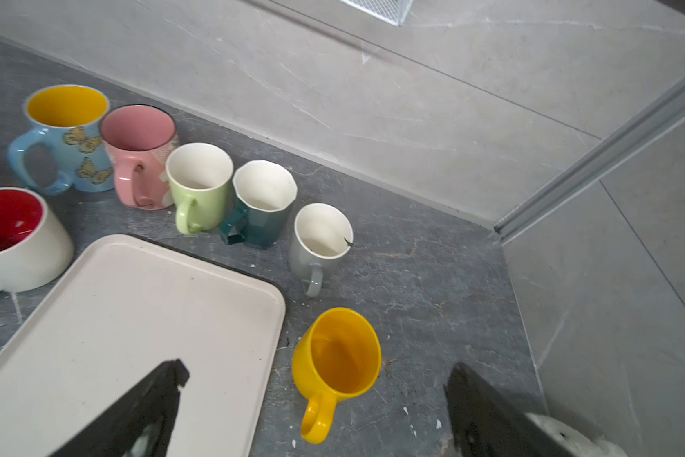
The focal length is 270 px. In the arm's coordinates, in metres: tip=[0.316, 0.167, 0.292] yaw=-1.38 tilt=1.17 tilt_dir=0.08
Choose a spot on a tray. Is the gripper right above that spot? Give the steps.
Tray: at (142, 306)
Going straight down, the gripper lands at: (250, 432)
Error right in the image ≈ -0.154 m
Error up in the image ≈ 0.115 m
Image right, in the arm's axes = (cos(yaw), sin(yaw)) = (cos(-1.38), sin(-1.38)) = (0.190, -0.982)
Image up, in the arm's axes = (-sin(yaw), cos(yaw)) = (0.982, 0.190)
Move = error right × image right + error up × image up = -0.154 × (0.190, -0.982) + 0.115 × (0.982, 0.190) = (0.084, 0.173) m
Target = tip + move = (0.316, 0.167) + (0.084, 0.173) = (0.400, 0.340) m
Distance to move = √(0.084² + 0.173²) = 0.192 m
Lined up (within 0.02 m)? 0.192 ≥ 0.02, so no
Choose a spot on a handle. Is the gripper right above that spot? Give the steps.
Handle: at (33, 137)
Going straight down, the gripper lands at: (250, 432)
Error right in the image ≈ -0.303 m
Error up in the image ≈ 0.247 m
Image right, in the arm's axes = (cos(yaw), sin(yaw)) = (cos(-1.38), sin(-1.38)) = (0.190, -0.982)
Image up, in the arm's axes = (-sin(yaw), cos(yaw)) = (0.982, 0.190)
Move = error right × image right + error up × image up = -0.303 × (0.190, -0.982) + 0.247 × (0.982, 0.190) = (0.185, 0.344) m
Target = tip + move = (0.316, 0.167) + (0.185, 0.344) = (0.501, 0.511) m
Distance to move = √(0.185² + 0.344²) = 0.391 m
Lined up (within 0.02 m)? 0.391 ≥ 0.02, so no
